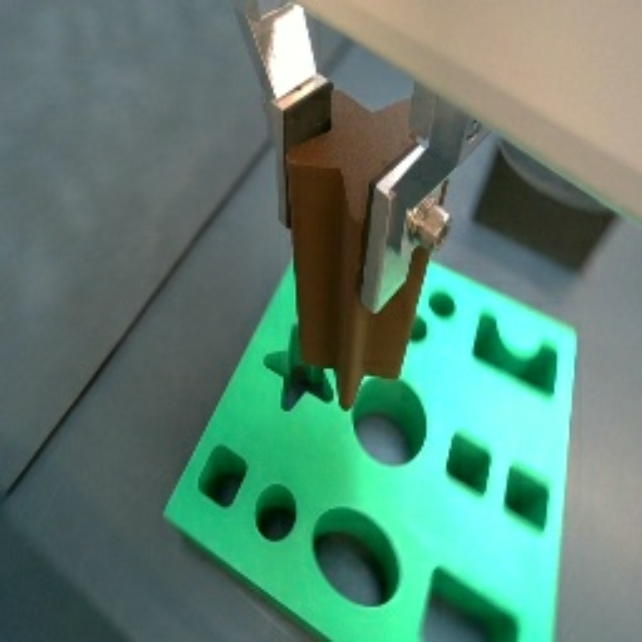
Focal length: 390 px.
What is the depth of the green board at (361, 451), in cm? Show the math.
Real span: about 24.7 cm
Opposite edges: (202, 439), (564, 467)
Span in the image = sqrt((564 - 202)^2 + (467 - 439)^2) = 363 px
Depth = focal length * real span / span in the image = 390 * 24.7 / 363 = 26.5 cm
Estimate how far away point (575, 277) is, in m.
0.40
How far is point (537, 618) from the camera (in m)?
0.23
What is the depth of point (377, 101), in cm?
52.5
